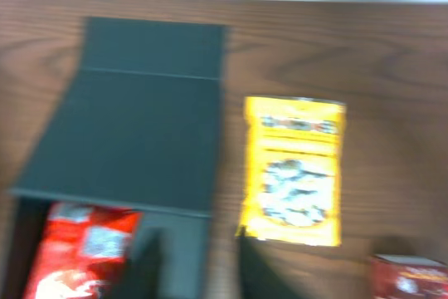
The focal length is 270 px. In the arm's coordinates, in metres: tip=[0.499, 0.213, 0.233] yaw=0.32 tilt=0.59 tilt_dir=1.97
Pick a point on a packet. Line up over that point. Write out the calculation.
Packet: pixel (291, 204)
Spot straight below the gripper: (205, 212)
Error right in the image ≈ 0.105 m
Error up in the image ≈ 0.004 m
Image right, in the arm's axes = (cos(yaw), sin(yaw)) = (cos(0.32), sin(0.32)) = (0.949, 0.315)
Image up, in the arm's axes = (-sin(yaw), cos(yaw)) = (-0.315, 0.949)
Move = error right * image right + error up * image up = 0.105 * (0.949, 0.315) + 0.004 * (-0.315, 0.949) = (0.098, 0.037) m
Goal = tip + move = (0.499, 0.213) + (0.098, 0.037) = (0.597, 0.250) m
Length of the move = sqrt(0.098^2 + 0.037^2) = 0.105 m
Lined up before moving (within 0.02 m)? 0.105 >= 0.02, so no
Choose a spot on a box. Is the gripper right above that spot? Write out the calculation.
Box: pixel (125, 154)
Spot straight below the gripper: (205, 212)
Error right in the image ≈ -0.091 m
Error up in the image ≈ 0.061 m
Image right, in the arm's axes = (cos(yaw), sin(yaw)) = (cos(0.32), sin(0.32)) = (0.949, 0.315)
Image up, in the arm's axes = (-sin(yaw), cos(yaw)) = (-0.315, 0.949)
Move = error right * image right + error up * image up = -0.091 * (0.949, 0.315) + 0.061 * (-0.315, 0.949) = (-0.106, 0.029) m
Goal = tip + move = (0.499, 0.213) + (-0.106, 0.029) = (0.393, 0.242) m
Length of the move = sqrt((-0.106)^2 + 0.029^2) = 0.110 m
Lined up (within 0.02 m)? 0.110 >= 0.02, so no
